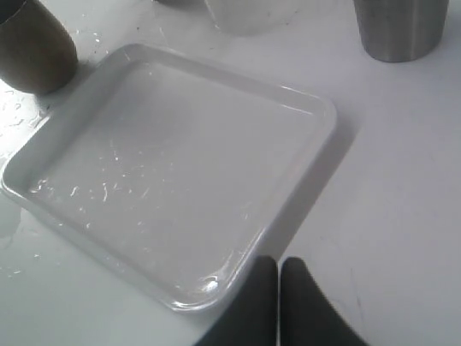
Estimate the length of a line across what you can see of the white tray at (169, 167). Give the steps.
True size: about 18.1 cm
Opposite edges: (107, 265), (232, 70)
Apparent size = sqrt((232 - 107)^2 + (265 - 70)^2) = 232 px
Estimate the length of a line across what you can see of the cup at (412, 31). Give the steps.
True size: about 5.9 cm
Opposite edges: (360, 31), (442, 31)
Apparent size = 442 - 360 = 82 px
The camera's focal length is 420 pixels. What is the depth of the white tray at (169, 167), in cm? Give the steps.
Distance from the camera = focal length * true size / apparent size = 420 * 18.1 / 232 = 32.8 cm
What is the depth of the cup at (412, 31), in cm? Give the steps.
Distance from the camera = focal length * true size / apparent size = 420 * 5.9 / 82 = 30.2 cm
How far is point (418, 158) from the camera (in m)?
0.275
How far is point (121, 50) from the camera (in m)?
0.408
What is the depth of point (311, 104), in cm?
31.6
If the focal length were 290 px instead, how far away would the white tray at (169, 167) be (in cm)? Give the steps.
Distance from the camera = focal length * true size / apparent size = 290 * 18.1 / 232 = 22.6 cm
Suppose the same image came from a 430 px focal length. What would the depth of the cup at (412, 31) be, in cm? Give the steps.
Distance from the camera = focal length * true size / apparent size = 430 * 5.9 / 82 = 30.9 cm
